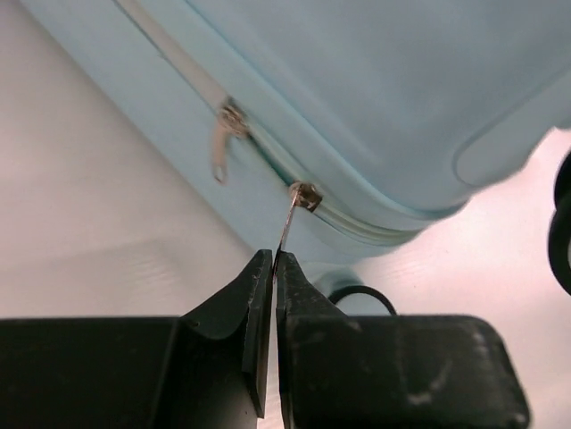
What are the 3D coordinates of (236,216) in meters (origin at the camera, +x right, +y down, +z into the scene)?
(-0.034, -0.002, 0.233)

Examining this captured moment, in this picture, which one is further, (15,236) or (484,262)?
(484,262)

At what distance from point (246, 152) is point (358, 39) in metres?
0.07

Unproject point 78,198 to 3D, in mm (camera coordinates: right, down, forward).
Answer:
(-143, -14, 237)

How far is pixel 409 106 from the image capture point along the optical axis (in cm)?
11.5

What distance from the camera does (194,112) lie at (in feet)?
0.60

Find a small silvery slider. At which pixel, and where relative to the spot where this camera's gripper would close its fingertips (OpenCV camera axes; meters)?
(305,196), offset (0.013, -0.026, 0.001)

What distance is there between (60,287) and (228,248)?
0.358ft

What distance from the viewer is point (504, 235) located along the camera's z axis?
0.38 m

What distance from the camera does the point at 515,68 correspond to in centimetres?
9.8

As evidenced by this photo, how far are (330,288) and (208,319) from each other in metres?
0.20

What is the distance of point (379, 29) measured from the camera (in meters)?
0.11

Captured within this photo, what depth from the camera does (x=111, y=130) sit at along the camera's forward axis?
26.4 cm

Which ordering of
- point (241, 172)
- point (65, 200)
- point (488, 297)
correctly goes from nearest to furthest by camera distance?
point (241, 172)
point (65, 200)
point (488, 297)

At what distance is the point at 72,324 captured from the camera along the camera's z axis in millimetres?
34

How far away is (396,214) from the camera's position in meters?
0.14

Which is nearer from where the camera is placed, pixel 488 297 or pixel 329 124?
pixel 329 124

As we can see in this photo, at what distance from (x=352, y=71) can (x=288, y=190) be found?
6.0 centimetres
